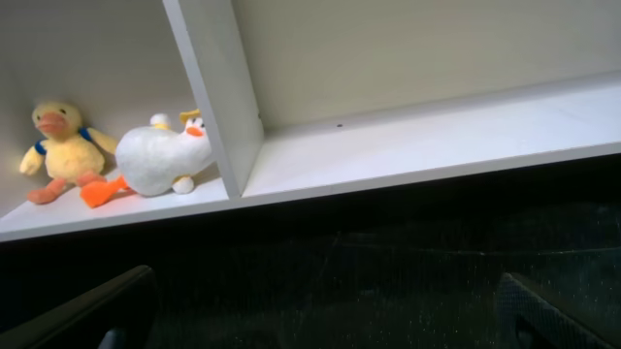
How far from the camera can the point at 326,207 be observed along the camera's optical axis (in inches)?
17.07

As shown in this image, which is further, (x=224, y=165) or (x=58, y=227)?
(x=58, y=227)

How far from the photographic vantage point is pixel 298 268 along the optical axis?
1.138ft

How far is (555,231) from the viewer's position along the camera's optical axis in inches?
12.67

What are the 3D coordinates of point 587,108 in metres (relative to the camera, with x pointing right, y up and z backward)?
(0.319, 0.080, -0.362)

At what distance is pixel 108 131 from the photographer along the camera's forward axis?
18.15 inches

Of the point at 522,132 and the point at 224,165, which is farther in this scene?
the point at 522,132

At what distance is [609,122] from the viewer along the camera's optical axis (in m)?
0.321

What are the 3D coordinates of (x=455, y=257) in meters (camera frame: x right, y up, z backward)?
(0.147, -0.080, -0.317)

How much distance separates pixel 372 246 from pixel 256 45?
1.000 ft

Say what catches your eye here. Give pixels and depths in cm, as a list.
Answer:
- white plush bird (166, 159): 32.9 cm
- yellow duck (63, 145): 41.3 cm

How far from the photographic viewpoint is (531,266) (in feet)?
0.957

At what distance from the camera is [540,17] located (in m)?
0.421

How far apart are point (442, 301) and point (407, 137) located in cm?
18.6

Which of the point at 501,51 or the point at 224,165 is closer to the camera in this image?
the point at 224,165

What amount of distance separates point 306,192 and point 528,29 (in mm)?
387

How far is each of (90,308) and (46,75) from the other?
19.74 inches

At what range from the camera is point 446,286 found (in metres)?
0.290
